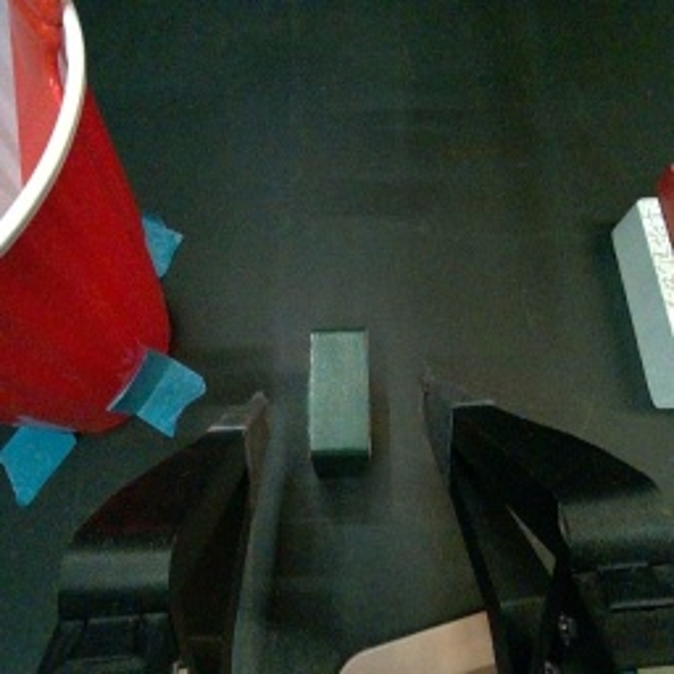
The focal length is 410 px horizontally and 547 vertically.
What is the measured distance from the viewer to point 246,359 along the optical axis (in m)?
0.192

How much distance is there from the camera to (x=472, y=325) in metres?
0.195

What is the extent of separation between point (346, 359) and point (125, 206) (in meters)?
0.083

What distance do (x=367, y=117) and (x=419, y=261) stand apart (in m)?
0.073

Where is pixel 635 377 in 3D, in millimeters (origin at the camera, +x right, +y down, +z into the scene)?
(136, 13, 186)

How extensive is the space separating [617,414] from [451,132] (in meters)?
0.133

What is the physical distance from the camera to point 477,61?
0.238 meters

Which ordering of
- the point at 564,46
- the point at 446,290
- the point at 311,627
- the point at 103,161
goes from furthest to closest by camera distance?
the point at 564,46
the point at 446,290
the point at 311,627
the point at 103,161

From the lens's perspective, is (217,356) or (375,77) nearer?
(217,356)

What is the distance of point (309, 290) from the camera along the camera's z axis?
0.201 metres

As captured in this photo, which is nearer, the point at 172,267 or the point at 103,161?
the point at 103,161

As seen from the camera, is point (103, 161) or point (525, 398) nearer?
point (103, 161)

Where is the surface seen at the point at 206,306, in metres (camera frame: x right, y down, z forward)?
(-0.063, -0.012, 0.199)

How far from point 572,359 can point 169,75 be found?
0.246 metres

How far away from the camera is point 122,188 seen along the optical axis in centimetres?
13.1

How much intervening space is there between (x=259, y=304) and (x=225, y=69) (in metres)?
0.117

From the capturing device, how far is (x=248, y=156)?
0.222 metres

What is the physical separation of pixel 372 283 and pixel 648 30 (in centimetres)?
20.8

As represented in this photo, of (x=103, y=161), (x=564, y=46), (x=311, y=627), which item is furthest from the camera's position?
(x=564, y=46)

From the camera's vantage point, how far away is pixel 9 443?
180mm

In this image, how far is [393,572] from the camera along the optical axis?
166mm

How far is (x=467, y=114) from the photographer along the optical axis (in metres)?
0.228

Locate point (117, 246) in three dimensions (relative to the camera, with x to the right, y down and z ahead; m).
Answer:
(-0.069, -0.022, 0.127)
